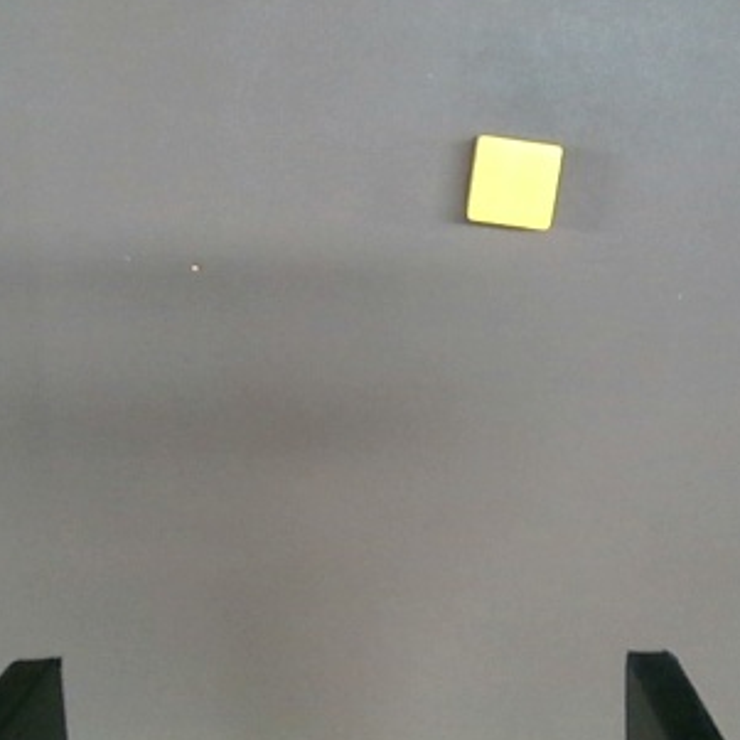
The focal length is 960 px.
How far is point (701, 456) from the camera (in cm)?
63.5
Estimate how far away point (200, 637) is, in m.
0.685
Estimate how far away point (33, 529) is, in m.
0.675
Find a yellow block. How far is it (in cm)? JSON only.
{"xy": [515, 175], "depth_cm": 56.1}
